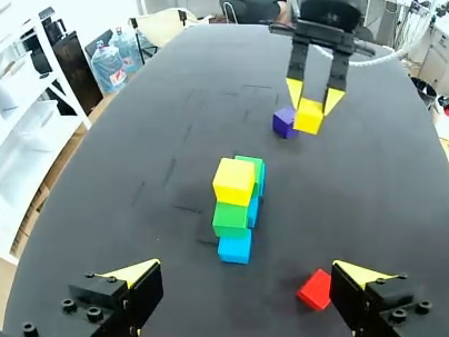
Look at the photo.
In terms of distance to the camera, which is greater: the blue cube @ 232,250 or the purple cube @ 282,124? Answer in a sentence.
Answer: Ranking the blue cube @ 232,250 and the purple cube @ 282,124 by depth, the farther comes out as the purple cube.
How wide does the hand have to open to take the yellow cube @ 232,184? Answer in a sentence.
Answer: A gripper closing on the yellow cube @ 232,184 needs an opening of about 0.034 meters.
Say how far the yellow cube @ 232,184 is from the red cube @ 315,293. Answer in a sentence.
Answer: The straight-line distance between the yellow cube @ 232,184 and the red cube @ 315,293 is 0.128 meters.
